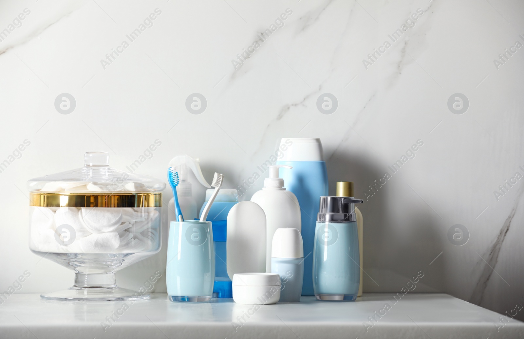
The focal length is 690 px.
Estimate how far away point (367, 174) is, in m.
1.03
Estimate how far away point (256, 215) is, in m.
0.93
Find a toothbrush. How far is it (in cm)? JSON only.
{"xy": [173, 186], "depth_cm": 95.1}
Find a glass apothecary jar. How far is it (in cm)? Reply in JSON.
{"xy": [95, 226], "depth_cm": 89.4}
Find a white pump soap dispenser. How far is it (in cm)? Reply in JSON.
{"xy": [277, 208], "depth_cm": 94.6}
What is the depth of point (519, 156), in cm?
103.8
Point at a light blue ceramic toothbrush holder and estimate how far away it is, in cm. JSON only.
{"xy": [190, 261], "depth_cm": 89.2}
